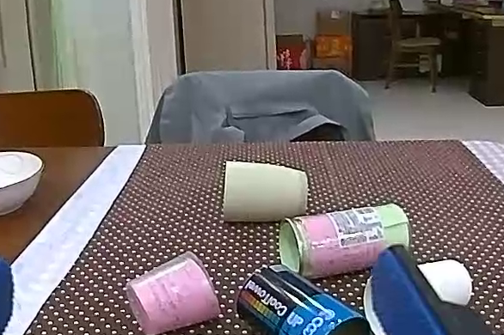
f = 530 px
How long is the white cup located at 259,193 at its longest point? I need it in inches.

4.2 inches.

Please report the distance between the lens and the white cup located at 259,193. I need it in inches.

25.5 inches.

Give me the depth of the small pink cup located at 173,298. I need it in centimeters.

44.7 centimeters.

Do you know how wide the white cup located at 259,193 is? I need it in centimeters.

7.2 centimeters.

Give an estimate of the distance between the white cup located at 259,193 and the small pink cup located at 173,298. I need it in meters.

0.233 meters.

